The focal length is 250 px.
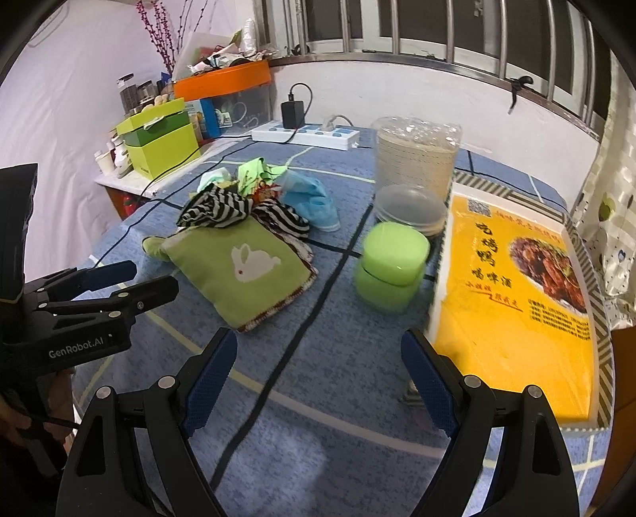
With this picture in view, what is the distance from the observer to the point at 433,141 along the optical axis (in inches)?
7.84

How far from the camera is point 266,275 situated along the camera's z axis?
0.208m

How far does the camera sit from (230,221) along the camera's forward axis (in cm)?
22.5

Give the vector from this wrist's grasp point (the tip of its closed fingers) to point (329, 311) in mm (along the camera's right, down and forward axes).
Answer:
(10, 1, 76)

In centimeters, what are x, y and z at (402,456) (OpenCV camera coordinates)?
(5.6, 12.5, 11.8)

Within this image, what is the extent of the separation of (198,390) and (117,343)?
0.062m

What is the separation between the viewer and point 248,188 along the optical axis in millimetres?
342

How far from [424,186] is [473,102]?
18.30 inches

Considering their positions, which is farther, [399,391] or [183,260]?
[183,260]

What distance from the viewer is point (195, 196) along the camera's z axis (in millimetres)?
244

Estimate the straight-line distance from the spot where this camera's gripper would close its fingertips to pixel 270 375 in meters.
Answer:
0.068

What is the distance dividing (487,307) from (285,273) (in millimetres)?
192

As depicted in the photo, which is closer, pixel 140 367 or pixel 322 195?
pixel 140 367

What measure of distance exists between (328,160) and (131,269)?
35.1cm

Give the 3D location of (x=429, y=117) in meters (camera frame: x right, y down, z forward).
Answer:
(0.293, -0.389, 0.501)

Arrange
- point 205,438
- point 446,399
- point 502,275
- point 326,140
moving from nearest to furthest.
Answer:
point 446,399
point 205,438
point 502,275
point 326,140

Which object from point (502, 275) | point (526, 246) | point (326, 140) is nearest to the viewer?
point (502, 275)

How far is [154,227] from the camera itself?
31.3cm

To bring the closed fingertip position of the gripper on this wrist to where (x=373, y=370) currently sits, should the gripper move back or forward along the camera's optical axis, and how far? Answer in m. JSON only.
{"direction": "forward", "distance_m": 0.038}

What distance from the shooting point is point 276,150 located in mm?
473

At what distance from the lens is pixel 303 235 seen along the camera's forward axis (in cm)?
26.1

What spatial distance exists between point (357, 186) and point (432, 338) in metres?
0.242

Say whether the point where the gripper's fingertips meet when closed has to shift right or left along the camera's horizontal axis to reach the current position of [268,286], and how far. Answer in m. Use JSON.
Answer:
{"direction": "left", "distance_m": 0.042}

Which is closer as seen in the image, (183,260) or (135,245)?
(183,260)

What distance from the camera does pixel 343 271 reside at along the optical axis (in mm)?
235

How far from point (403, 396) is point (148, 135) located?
25.45 inches

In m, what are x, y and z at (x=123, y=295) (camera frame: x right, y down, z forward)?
(-0.114, 0.017, 0.110)
